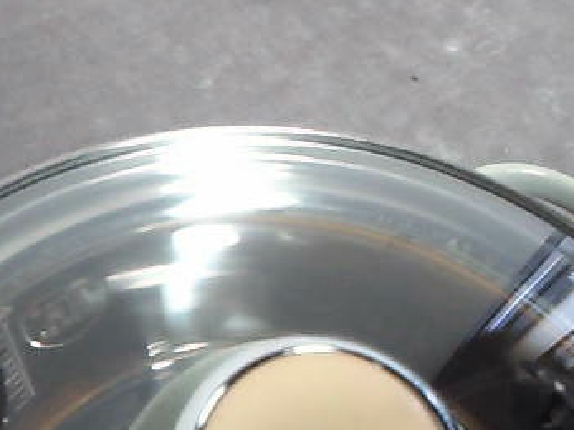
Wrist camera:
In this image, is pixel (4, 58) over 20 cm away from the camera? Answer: Yes.
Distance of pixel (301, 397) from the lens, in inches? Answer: Somewhere near 4.7 in.
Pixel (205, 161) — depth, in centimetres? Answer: Estimated at 21.1 cm.
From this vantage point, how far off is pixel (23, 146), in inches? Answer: Its depth is about 15.4 in.
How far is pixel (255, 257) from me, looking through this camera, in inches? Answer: 8.1 in, roughly.
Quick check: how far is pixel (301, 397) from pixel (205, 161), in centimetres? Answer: 10.5 cm
